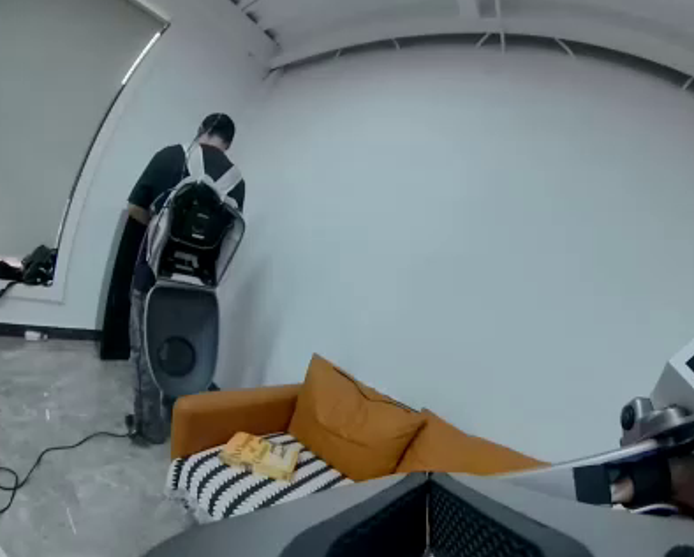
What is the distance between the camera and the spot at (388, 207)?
I'd estimate 1221 millimetres.
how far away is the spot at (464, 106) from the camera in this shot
The spot at (464, 106) sits about 1126 millimetres away.
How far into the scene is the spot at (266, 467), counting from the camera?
It's about 724 millimetres away.
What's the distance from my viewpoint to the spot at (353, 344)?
The camera is 1158 millimetres from the spot at (353, 344).
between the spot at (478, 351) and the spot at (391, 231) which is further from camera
The farther one is the spot at (391, 231).
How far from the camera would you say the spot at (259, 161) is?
I'd say 2081 millimetres.
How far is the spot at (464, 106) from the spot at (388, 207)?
Just about 609 millimetres.
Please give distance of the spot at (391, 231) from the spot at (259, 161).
Approximately 1426 millimetres.
